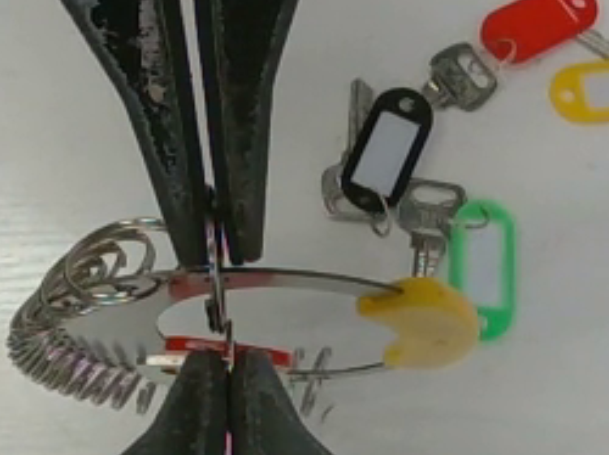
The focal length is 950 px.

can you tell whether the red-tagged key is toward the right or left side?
Right.
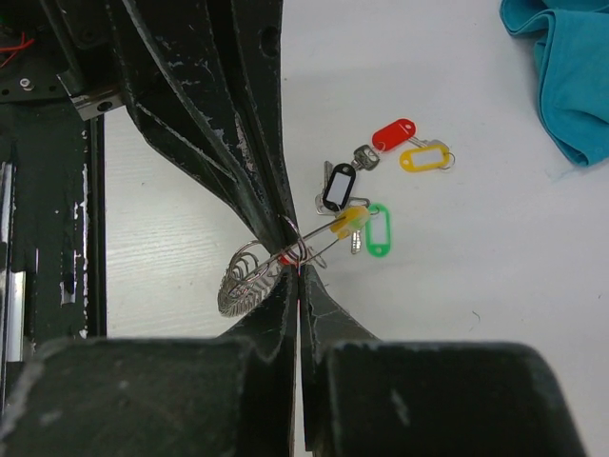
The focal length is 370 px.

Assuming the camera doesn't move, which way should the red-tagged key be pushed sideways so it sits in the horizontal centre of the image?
Left.
